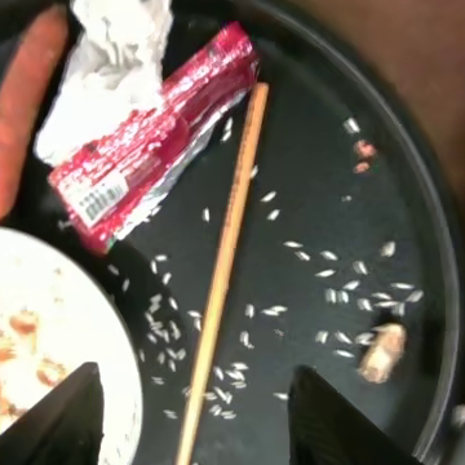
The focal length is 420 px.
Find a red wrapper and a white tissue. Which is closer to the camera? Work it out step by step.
Red wrapper: at (113, 182), depth ~ 22.9 cm
White tissue: at (110, 85), depth ~ 20.4 cm
Comparison: 20.4 < 22.9
Closer: white tissue
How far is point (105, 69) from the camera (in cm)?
21.1
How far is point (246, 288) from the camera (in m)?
0.228
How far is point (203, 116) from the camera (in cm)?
21.0
